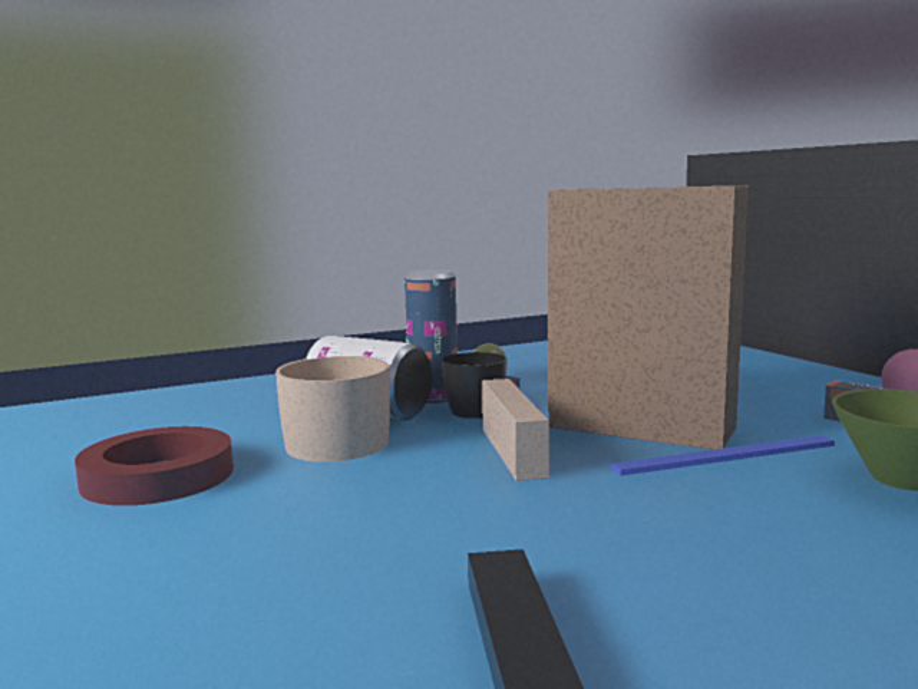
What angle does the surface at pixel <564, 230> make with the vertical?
0 degrees

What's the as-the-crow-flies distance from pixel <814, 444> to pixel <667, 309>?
16.4 cm

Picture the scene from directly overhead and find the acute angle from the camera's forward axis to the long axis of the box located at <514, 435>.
9 degrees

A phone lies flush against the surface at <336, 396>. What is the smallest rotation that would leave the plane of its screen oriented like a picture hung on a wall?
1 degree

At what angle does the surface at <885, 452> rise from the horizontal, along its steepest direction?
60 degrees

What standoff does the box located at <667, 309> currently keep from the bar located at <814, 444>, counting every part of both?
0.7 cm

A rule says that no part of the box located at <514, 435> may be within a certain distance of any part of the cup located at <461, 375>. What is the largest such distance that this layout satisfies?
3.0 cm

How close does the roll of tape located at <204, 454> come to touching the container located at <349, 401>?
4.5 cm

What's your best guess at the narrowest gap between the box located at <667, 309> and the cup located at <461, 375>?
5.3 cm

